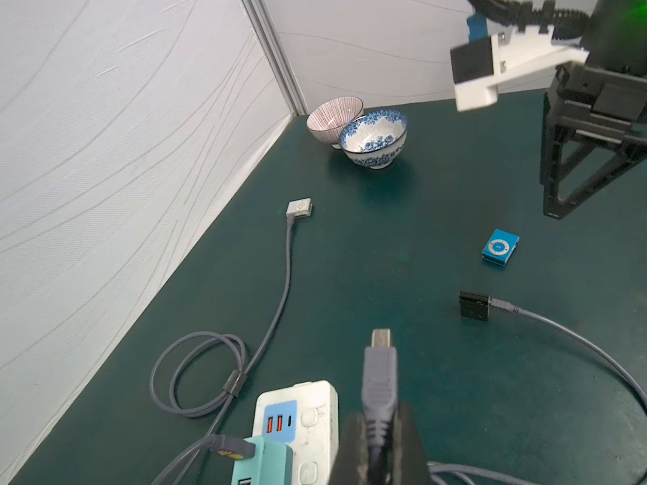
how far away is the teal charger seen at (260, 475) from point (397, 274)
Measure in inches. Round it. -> 10
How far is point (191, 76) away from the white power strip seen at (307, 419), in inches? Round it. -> 23
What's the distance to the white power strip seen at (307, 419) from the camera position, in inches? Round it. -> 12
